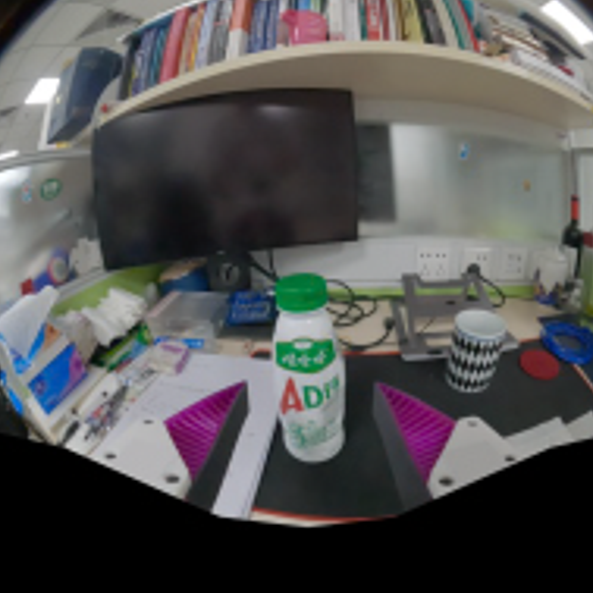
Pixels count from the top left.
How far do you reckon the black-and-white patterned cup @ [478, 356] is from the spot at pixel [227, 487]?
approx. 0.331 meters
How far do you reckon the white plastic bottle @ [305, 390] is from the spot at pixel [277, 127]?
approx. 0.455 meters
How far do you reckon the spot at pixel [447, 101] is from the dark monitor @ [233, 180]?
approx. 0.503 meters
